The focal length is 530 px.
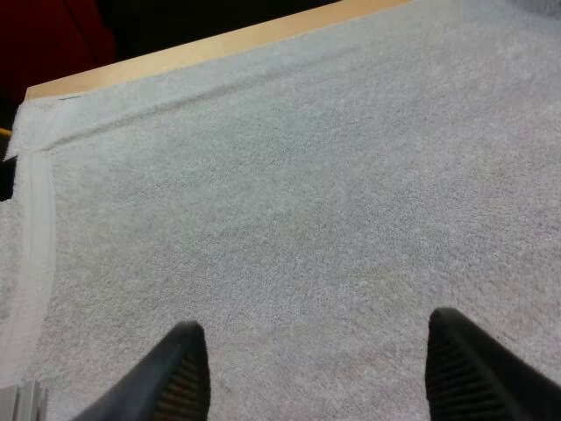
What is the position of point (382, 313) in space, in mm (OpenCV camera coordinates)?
(47, 49, 278)

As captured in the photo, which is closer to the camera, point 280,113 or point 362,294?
point 362,294

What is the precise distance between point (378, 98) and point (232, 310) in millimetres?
197

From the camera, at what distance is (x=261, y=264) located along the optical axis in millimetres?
312

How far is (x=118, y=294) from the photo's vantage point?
317mm

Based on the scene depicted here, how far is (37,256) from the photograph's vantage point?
35.0 cm

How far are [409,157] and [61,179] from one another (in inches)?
9.98

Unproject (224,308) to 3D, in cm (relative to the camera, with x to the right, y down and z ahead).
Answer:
(-3.8, 4.9, 29.6)

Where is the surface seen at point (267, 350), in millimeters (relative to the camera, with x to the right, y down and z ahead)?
(-13, 67, 275)

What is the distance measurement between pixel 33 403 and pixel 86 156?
198 mm

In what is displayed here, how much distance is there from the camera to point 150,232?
34.6 centimetres

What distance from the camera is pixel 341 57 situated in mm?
438

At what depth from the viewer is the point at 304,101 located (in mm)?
408

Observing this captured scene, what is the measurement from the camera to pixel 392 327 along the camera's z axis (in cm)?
27.2

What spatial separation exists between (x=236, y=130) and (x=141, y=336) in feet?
0.566

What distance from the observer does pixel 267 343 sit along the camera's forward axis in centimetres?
27.8

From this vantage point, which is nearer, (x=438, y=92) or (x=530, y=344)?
(x=530, y=344)

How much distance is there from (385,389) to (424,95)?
0.732 ft

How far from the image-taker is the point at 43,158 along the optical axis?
1.390 ft

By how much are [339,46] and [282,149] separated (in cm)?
12.7

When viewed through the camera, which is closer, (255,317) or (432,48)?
(255,317)
